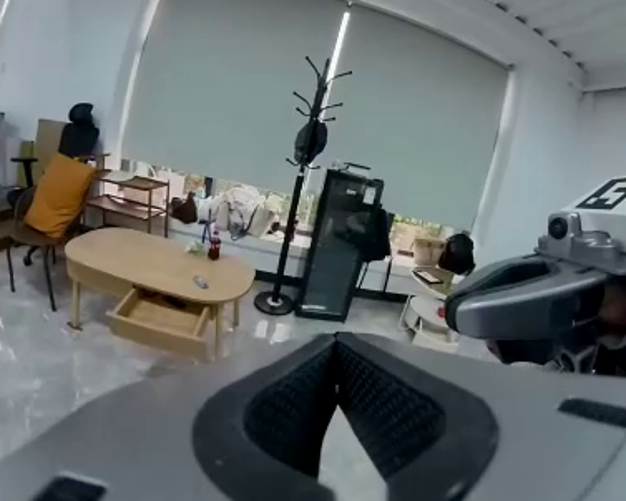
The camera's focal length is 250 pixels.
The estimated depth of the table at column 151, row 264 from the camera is 113.8 centimeters.
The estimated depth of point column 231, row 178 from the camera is 207.4 centimeters.
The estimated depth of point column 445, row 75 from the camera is 172.4 centimeters.
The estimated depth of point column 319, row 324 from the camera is 182.9 centimeters.
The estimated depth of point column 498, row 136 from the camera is 193.3 centimeters.
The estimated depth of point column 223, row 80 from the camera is 175.3 centimeters.
